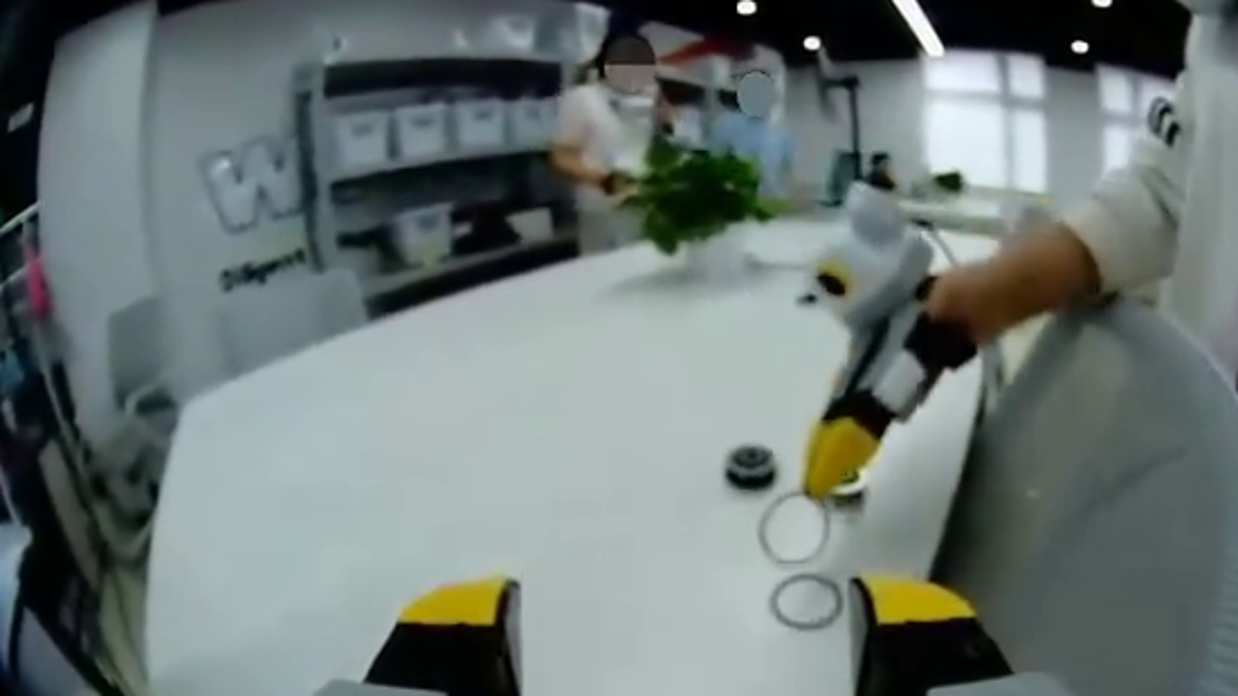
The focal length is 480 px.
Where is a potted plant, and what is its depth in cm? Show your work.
Location: (693, 196)
Endpoints: (635, 189), (767, 220)
Apparent span = √((767 − 635)² + (220 − 189)²) = 136 px
Real span ≈ 29.1 cm
Distance = focal length × real span ÷ apparent span = 480 × 29.1 ÷ 136 = 102.7 cm
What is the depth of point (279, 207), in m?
1.776
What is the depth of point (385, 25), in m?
1.941
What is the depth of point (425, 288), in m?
2.512
